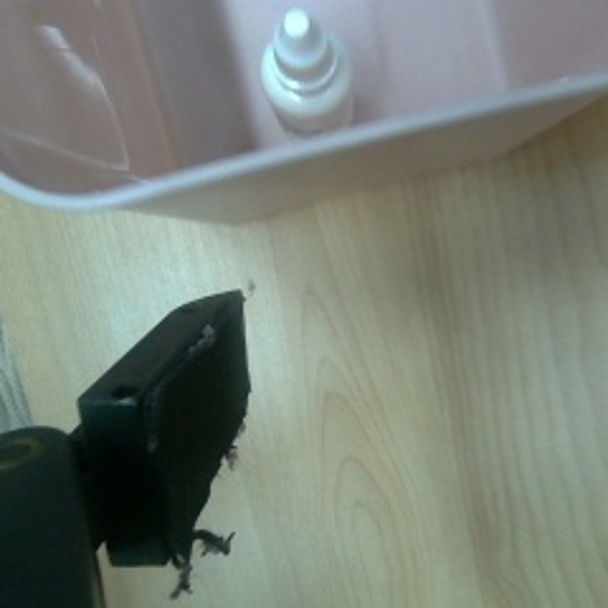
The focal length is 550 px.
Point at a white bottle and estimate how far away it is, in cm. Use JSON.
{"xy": [307, 72], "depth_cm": 16.3}
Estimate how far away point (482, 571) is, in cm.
25.0
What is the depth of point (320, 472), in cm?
24.1
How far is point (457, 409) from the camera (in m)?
0.243
